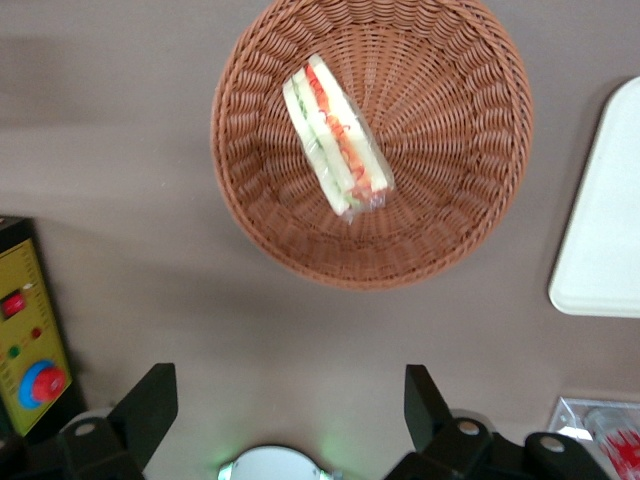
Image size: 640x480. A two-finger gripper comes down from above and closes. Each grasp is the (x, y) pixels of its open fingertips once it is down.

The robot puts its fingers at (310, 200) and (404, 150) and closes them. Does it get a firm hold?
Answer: Yes

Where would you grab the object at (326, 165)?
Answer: [[297, 172], [375, 110]]

